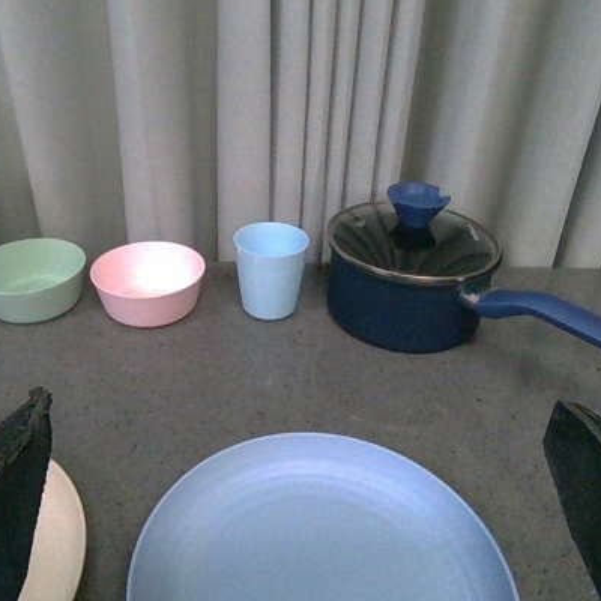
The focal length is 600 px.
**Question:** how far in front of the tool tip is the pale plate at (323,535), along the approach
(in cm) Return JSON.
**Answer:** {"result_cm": 18.2}

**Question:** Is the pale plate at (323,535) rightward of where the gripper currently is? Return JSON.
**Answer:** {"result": true}

